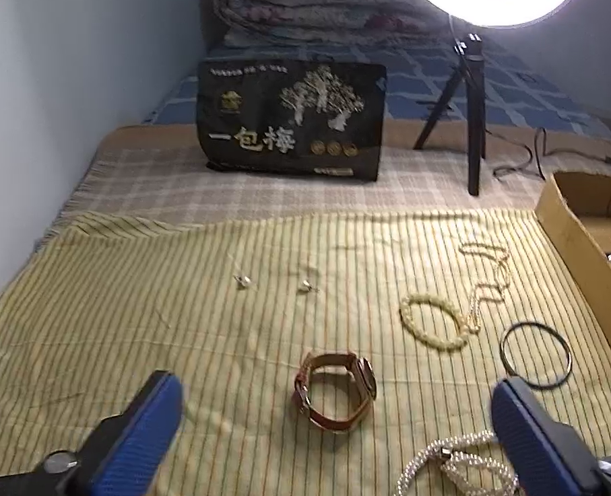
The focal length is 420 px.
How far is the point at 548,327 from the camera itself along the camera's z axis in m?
0.325

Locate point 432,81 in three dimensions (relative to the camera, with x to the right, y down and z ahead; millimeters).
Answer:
(293, -396, 894)

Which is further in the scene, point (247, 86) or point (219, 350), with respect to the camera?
point (247, 86)

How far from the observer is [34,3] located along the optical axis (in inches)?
14.23

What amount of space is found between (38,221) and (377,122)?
43.3 cm

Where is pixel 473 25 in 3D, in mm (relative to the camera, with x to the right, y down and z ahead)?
(195, -269, 415)

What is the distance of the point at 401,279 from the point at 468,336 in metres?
0.086

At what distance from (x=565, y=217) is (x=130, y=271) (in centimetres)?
44.7

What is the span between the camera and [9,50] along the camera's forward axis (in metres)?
0.340

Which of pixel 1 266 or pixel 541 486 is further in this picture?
pixel 1 266

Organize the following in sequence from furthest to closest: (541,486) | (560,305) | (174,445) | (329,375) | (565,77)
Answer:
1. (565,77)
2. (560,305)
3. (329,375)
4. (174,445)
5. (541,486)

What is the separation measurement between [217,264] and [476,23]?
1.315 feet

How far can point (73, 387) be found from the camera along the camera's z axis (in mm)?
293

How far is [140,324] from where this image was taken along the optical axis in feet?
1.121

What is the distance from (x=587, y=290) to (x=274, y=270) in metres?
0.313

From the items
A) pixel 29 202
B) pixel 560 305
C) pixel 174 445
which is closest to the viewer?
pixel 174 445

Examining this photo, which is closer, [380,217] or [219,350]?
[219,350]

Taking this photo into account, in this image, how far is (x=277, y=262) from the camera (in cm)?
40.2

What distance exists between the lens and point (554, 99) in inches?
34.18

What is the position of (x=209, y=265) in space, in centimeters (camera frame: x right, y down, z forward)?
(-9.4, 1.7, 40.0)

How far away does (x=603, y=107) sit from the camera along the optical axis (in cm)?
165.0

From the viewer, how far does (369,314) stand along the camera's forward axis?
35.2 cm

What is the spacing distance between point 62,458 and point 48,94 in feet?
1.710
